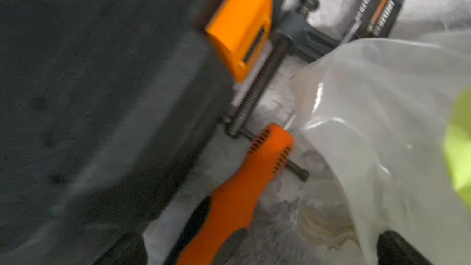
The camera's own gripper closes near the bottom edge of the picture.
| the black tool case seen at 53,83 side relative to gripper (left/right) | Left. |
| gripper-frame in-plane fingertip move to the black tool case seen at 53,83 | Left 80 mm, up 45 mm. |
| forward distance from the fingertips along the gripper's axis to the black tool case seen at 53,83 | 33 mm. |
